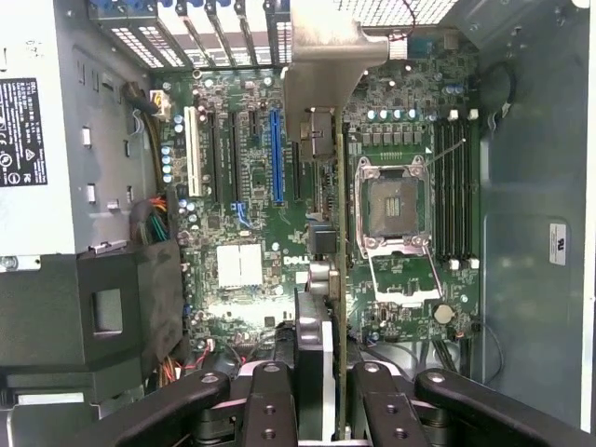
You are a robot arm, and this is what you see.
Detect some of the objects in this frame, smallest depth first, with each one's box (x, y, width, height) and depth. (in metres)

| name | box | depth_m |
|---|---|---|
| green motherboard | [158, 40, 323, 304] | 0.371 |
| silver CPU socket | [354, 156, 84, 149] | 0.373 |

